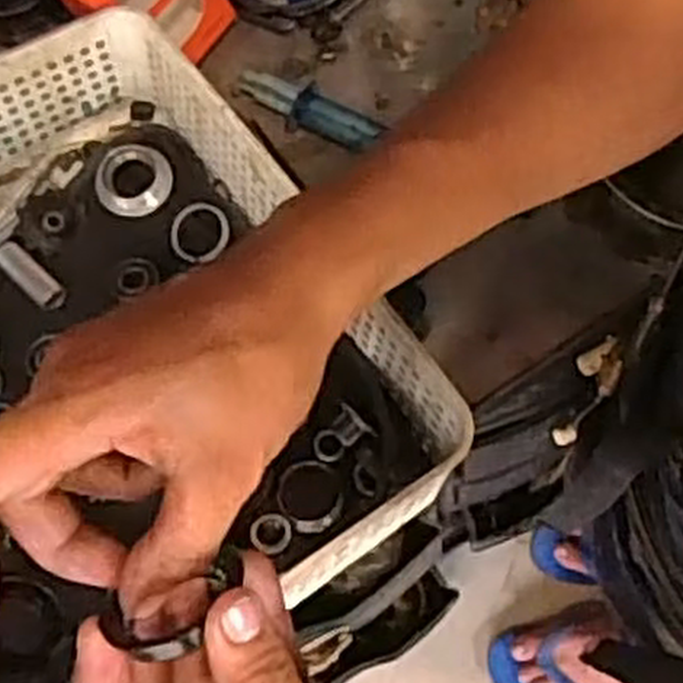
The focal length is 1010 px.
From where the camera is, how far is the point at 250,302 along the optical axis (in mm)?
337

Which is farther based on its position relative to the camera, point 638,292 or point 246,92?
point 246,92

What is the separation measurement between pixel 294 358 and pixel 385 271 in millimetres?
47

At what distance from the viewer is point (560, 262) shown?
0.593 metres

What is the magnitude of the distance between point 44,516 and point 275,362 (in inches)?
3.73

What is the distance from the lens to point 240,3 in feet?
2.098

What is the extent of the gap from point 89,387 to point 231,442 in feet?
0.164

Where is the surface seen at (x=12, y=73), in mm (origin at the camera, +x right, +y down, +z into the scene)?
(-182, -150, 565)

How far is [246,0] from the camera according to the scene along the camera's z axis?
2.088 feet

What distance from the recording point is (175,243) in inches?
23.44

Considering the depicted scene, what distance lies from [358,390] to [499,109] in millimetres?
203

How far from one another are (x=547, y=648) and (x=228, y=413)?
1072 mm

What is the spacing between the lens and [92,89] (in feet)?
1.998

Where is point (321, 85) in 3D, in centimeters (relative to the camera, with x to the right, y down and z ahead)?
(-1.3, -16.4, 63.1)

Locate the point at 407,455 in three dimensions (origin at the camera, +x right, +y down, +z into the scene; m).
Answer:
(0.035, 0.057, 0.528)

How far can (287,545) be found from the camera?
51.3 cm

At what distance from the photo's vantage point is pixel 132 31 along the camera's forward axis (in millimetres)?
578

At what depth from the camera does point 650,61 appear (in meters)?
0.383

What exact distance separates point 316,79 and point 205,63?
0.080 meters
